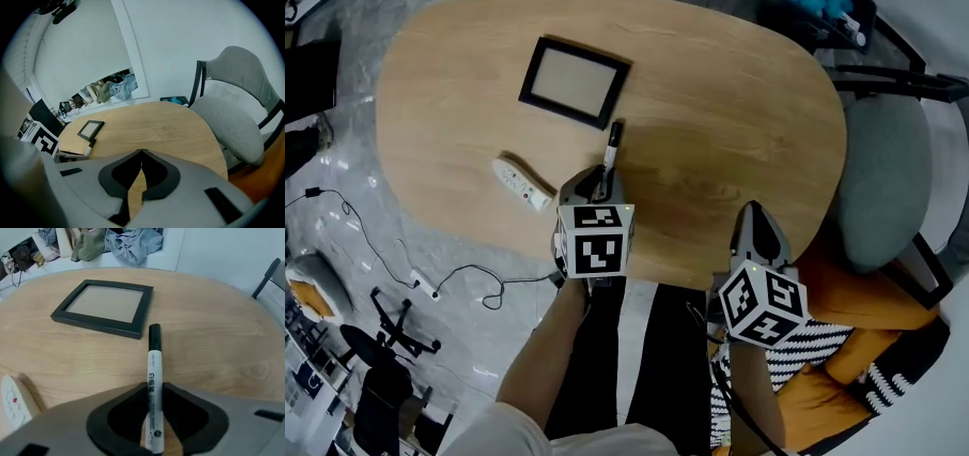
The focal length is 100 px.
Of the two, the bench at (232, 343) and the surface at (77, 384), the one nearest the camera is the surface at (77, 384).
Comparing how far the surface at (168, 430) and the surface at (236, 313) are from the camera, the farther is the surface at (236, 313).
Relative to the camera, the surface at (112, 386) sits at a depth of 112 mm.
Going straight from the surface at (159, 375) to the bench at (232, 343) covers 135 mm.
The surface at (159, 375) lies at roughly 116 mm from the camera.
The range from the camera to the surface at (93, 294) is 180 mm.
